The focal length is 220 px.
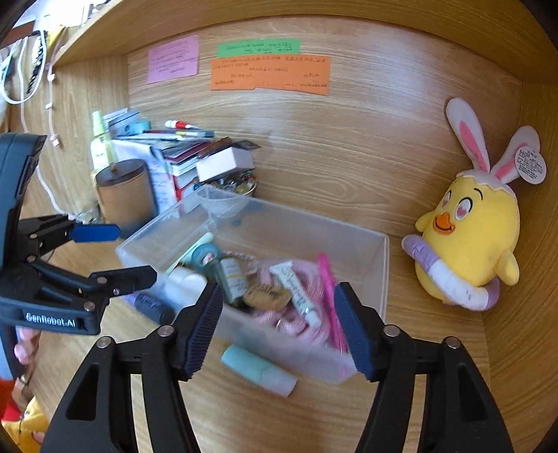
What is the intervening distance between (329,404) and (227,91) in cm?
44.9

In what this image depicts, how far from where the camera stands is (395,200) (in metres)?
0.328

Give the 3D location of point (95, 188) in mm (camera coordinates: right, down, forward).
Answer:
(-334, -72, 301)

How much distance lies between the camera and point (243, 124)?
353 mm

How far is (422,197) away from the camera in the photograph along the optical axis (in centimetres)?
30.6

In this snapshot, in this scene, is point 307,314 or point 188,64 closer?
point 307,314

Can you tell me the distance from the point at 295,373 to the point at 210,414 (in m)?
0.088

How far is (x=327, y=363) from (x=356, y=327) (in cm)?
8.6

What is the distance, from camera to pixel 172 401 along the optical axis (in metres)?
0.040

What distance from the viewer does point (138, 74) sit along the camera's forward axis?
0.344 meters

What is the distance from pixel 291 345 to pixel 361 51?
14.06 inches

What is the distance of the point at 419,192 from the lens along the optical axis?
30.5 centimetres

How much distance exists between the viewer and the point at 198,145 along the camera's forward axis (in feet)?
1.136

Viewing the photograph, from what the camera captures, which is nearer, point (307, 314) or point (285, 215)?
point (307, 314)

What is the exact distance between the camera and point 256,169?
38.9 cm

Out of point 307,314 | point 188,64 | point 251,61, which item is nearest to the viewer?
point 307,314

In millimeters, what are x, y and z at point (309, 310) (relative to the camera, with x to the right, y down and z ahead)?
(25, 68, 173)

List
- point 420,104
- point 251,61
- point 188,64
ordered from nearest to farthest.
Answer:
1. point 420,104
2. point 251,61
3. point 188,64

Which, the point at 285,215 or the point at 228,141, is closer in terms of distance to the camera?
the point at 285,215

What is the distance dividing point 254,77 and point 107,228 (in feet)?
0.991

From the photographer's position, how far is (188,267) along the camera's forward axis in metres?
0.260

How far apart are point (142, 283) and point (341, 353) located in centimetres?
14.6

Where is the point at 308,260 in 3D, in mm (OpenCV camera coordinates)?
(40, 46, 299)
